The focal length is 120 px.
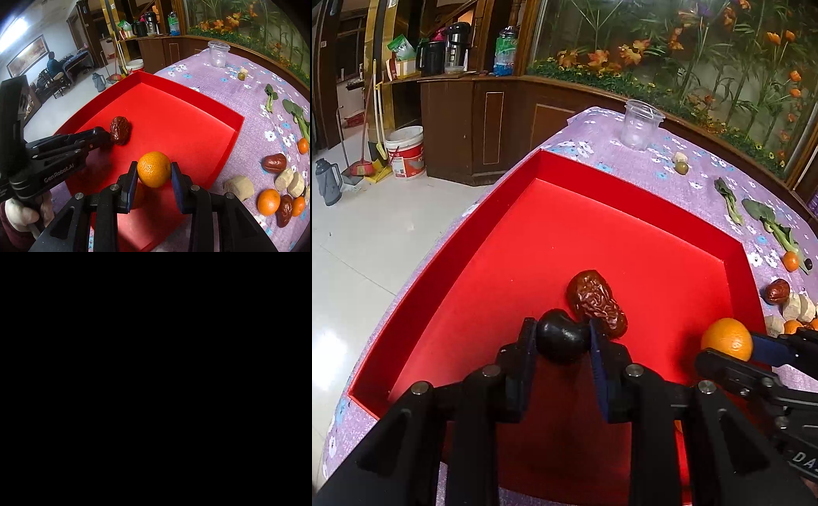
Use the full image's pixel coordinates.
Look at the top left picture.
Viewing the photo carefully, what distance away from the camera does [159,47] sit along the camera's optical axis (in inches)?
43.94

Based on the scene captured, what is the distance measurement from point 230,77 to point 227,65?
0.103 metres

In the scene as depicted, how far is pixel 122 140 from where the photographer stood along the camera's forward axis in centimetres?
16.3

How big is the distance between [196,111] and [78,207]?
202 mm

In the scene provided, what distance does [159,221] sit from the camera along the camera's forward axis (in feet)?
0.351

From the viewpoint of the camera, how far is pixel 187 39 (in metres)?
0.962

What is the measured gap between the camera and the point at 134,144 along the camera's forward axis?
17.2 centimetres

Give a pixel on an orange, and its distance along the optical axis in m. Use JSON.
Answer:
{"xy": [153, 169], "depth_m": 0.098}

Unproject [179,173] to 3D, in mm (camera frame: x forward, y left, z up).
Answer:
(94, -22, -33)

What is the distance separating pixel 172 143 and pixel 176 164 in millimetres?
58

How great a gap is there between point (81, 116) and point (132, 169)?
16.8 centimetres

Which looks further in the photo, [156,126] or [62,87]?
[62,87]

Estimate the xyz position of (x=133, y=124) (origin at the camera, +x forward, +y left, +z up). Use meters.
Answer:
(0.193, 0.032, 0.015)

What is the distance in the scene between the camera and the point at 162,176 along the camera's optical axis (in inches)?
3.89

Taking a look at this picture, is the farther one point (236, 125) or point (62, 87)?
point (62, 87)

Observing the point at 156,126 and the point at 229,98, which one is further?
the point at 229,98

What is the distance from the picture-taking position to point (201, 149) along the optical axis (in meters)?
0.153

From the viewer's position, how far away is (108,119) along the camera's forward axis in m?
0.207
